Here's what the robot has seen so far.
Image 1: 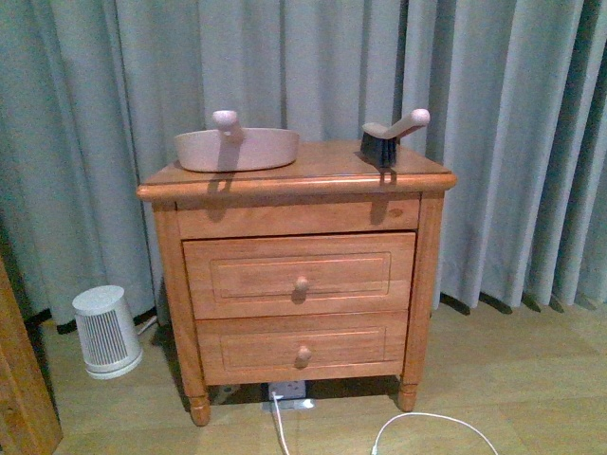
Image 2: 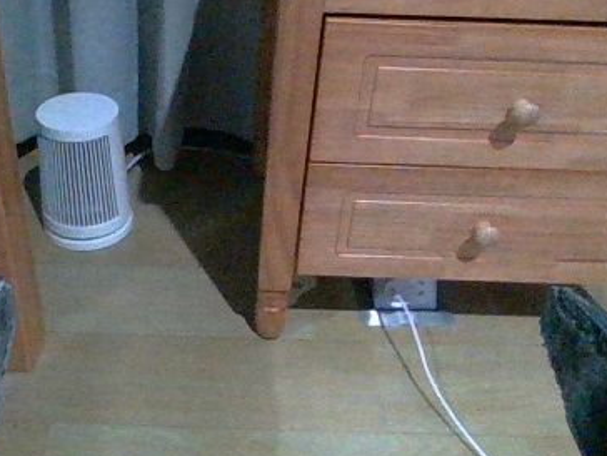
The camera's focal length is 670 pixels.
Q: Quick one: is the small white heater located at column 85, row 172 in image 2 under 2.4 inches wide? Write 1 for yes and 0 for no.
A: 0
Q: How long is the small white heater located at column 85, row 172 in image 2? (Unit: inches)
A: Approximately 8.8 inches.
